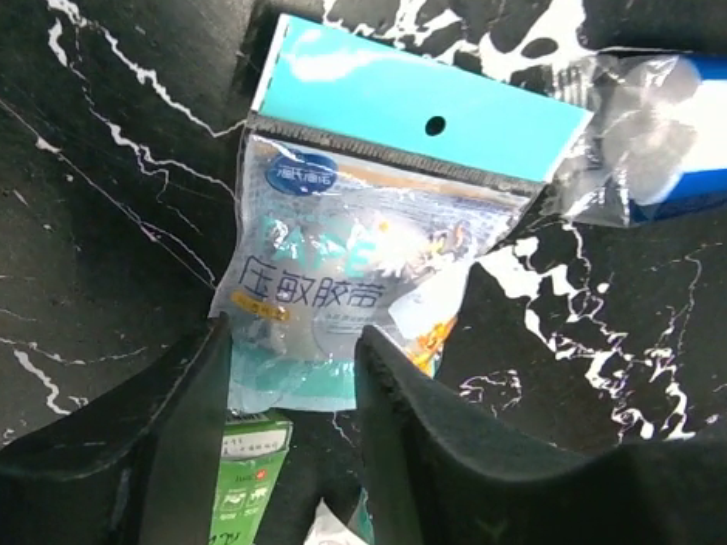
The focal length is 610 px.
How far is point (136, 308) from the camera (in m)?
0.146
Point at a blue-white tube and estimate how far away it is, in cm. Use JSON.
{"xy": [695, 137], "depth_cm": 13.6}
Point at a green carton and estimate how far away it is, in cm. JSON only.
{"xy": [238, 493], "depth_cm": 16.3}
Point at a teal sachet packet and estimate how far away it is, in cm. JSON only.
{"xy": [354, 214], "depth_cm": 13.3}
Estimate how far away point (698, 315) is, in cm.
22.9
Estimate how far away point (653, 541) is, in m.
0.031
